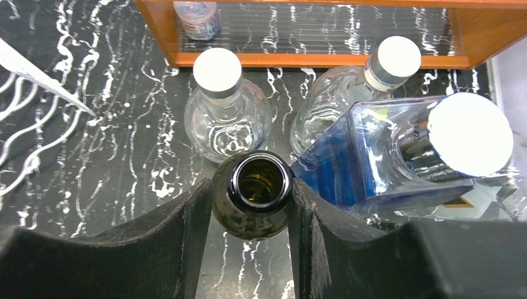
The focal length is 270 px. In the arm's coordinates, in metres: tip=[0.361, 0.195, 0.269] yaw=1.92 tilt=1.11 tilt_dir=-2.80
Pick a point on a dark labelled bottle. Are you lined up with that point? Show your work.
Dark labelled bottle: pixel (253, 175)
Spot straight below the gripper: (249, 184)
Offset right in the picture ≈ 0.001 m
Offset up in the picture ≈ 0.004 m
Picture right, in the arm's axes = (cos(yaw), sin(yaw)) = (cos(1.92), sin(1.92)) = (-0.342, 0.940)
Picture up, in the arm's axes = (-sin(yaw), cos(yaw)) = (-0.940, -0.342)
Move = offset right · picture right + offset up · picture up = 0.001 · (-0.342, 0.940) + 0.004 · (-0.940, -0.342) = (-0.004, 0.000) m
Goal = tip + move = (0.361, 0.195) + (-0.004, 0.000) = (0.357, 0.195) m
Length of the move = √((-0.004)² + 0.000²) = 0.004 m
Lined up (within 0.02 m)? 0.004 < 0.02, so yes
